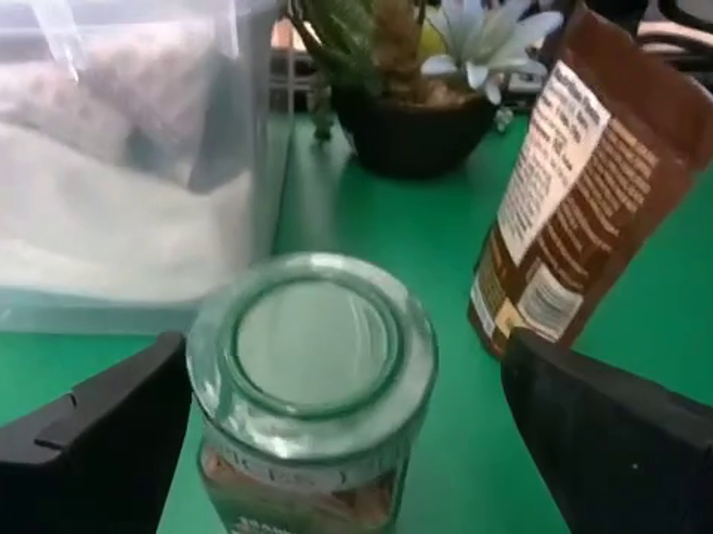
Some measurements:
Gripper-to-small plant seen at (487, 39) alignment offset, please. Measure in m. No need to be exact. Tell me briefly.
Answer: 0.08 m to the right and 0.08 m up.
Please give the horizontal and the vertical move that line up the jaws with the packet seen at (630, 125). Measure in m. No need to be exact. Answer in a sentence.
Answer: It needs 0.08 m to the right and 0.05 m up.
Would the hand remain short of the small plant seen at (487, 39) following a 0.08 m forward move along its axis?
Answer: yes
